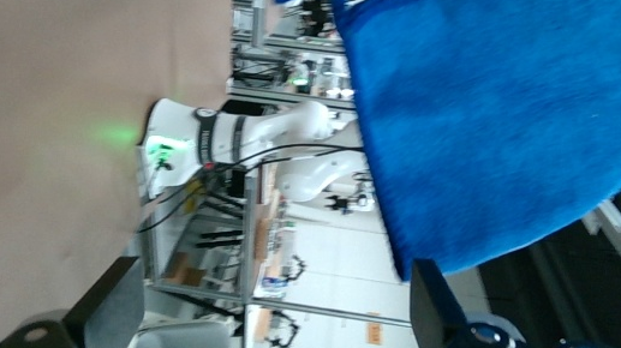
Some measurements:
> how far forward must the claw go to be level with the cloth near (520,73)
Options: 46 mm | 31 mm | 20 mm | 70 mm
31 mm
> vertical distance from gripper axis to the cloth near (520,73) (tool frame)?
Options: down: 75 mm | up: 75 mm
up: 75 mm
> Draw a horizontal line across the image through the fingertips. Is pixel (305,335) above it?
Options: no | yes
no
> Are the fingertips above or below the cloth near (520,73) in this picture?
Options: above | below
below
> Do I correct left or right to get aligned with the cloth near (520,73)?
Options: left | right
right
